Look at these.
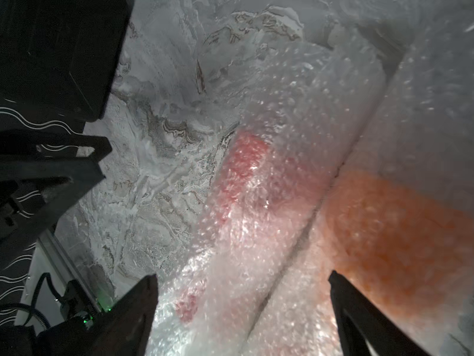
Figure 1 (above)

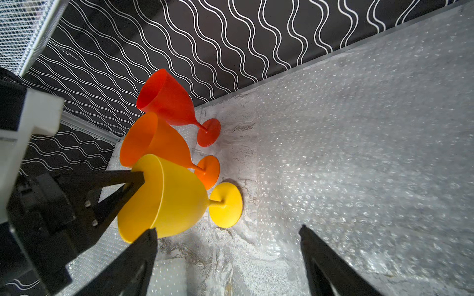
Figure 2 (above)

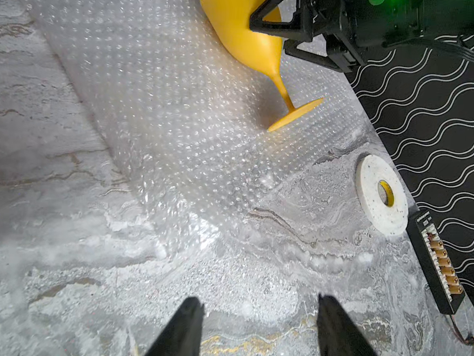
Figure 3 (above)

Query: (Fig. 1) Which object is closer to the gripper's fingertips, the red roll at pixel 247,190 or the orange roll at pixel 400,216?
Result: The red roll.
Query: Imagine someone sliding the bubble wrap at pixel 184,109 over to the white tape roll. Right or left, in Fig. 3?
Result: Right.
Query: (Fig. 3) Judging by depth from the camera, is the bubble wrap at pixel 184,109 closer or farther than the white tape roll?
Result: Closer.
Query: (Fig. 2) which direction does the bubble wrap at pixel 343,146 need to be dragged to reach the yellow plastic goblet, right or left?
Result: Left.
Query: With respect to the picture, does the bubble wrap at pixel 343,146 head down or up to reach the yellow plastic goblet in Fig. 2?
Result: Down.
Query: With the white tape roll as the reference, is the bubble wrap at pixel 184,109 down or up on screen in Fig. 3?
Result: Up.
